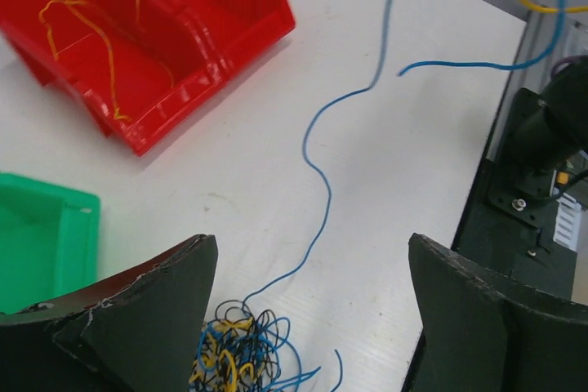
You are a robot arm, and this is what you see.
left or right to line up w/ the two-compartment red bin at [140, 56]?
left
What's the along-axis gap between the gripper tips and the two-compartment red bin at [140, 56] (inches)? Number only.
11.5
